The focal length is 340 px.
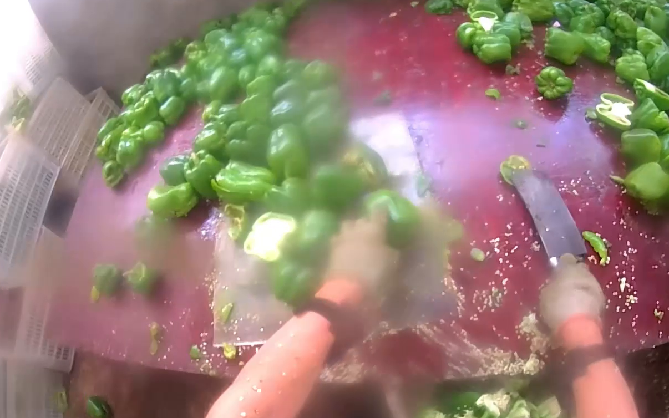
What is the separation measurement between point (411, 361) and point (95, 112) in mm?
1487

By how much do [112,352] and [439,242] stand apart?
70.6 centimetres

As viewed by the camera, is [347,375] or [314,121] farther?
[314,121]

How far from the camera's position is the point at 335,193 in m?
0.518

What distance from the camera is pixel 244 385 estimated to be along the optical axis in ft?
0.880

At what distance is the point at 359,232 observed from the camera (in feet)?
1.440

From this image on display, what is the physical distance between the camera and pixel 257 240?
0.557 meters

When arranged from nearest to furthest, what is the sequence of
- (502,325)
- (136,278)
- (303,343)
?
1. (303,343)
2. (502,325)
3. (136,278)

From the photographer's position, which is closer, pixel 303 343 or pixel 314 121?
pixel 303 343

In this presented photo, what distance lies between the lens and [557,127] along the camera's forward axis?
55.5 cm

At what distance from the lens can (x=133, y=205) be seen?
0.747 meters

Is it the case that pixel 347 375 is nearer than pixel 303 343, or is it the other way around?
pixel 303 343

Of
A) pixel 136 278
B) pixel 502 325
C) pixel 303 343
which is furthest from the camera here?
pixel 136 278

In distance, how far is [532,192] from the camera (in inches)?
19.46

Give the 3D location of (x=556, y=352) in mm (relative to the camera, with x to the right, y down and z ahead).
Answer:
(324, 198, 386)

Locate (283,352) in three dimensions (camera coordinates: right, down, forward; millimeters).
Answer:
(-50, 136, 302)

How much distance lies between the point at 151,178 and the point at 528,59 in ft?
3.164

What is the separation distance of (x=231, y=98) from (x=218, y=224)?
0.371m

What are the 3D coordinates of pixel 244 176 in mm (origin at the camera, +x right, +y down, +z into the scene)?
(-164, -61, 609)

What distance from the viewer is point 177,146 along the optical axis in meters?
0.800

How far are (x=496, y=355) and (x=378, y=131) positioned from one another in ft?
1.446

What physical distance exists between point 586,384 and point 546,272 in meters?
0.228

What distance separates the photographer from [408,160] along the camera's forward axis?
596mm
